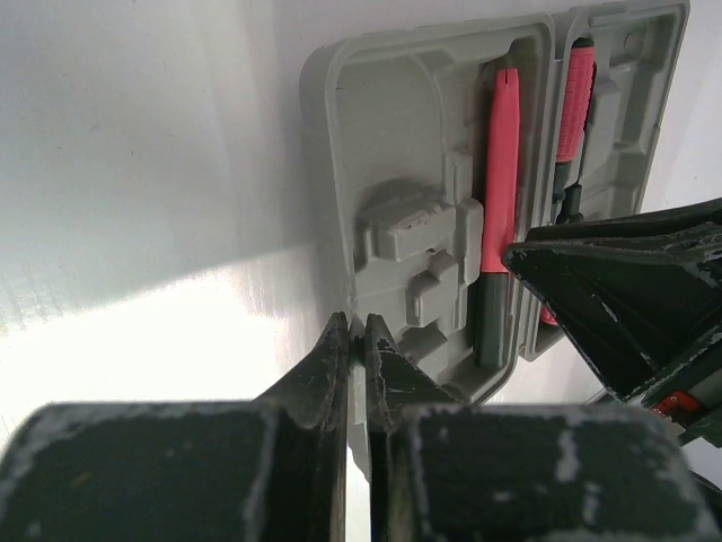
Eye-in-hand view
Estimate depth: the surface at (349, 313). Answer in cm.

about 15.3 centimeters

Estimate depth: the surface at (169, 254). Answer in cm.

about 13.7 centimeters

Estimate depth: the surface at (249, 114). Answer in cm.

about 13.6 centimeters

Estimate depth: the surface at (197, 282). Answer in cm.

about 14.7 centimeters

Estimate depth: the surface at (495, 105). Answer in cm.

about 18.5 centimeters

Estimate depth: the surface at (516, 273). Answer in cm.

about 20.2 centimeters

